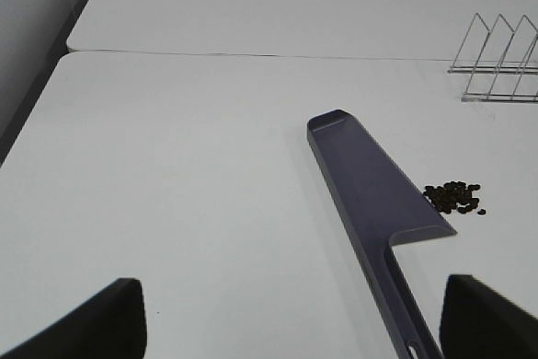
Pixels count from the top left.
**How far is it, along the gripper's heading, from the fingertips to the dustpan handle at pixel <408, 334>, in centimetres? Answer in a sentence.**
The forward offset of the dustpan handle at pixel <408, 334> from the gripper's fingertips along the gripper's axis is 20.9 centimetres.

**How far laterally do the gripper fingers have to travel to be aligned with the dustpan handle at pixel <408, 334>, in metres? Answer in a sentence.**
Seen from the wrist camera, the dustpan handle at pixel <408, 334> is offset from the fingertips by 0.100 metres right.

